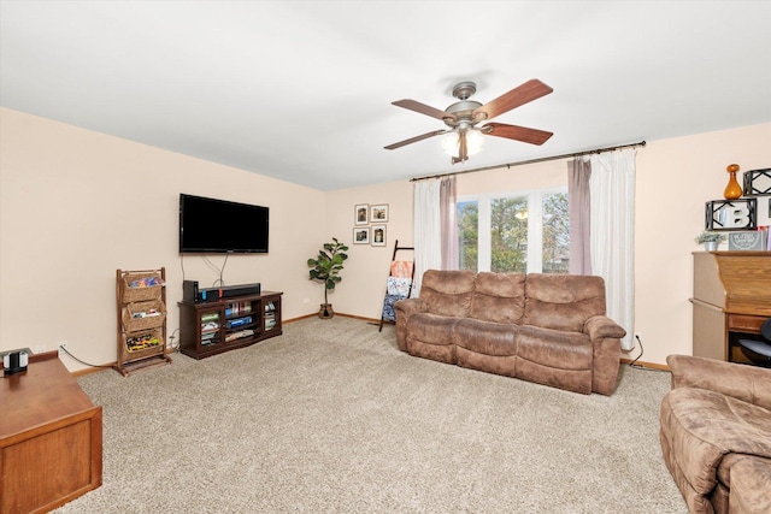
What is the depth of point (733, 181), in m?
2.666
